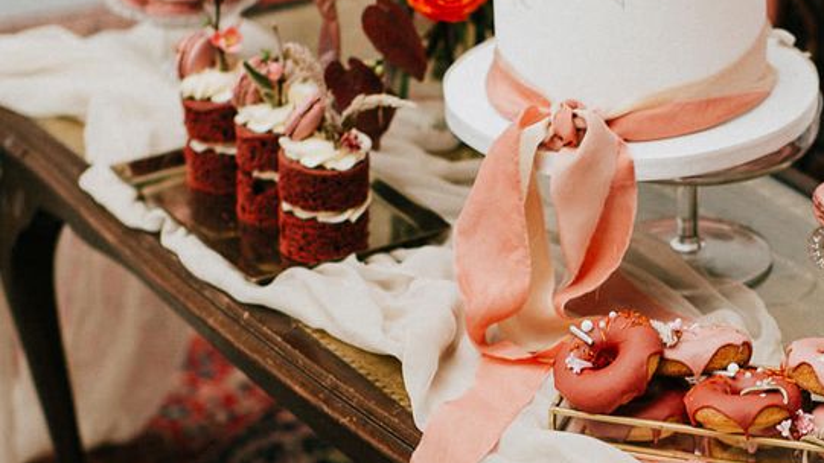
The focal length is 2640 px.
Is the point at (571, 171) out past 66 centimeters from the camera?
Yes

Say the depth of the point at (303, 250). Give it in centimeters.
152.4 centimeters

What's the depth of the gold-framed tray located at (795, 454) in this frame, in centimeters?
130.7 centimeters

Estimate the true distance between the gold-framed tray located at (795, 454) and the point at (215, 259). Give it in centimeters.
39.5 centimeters

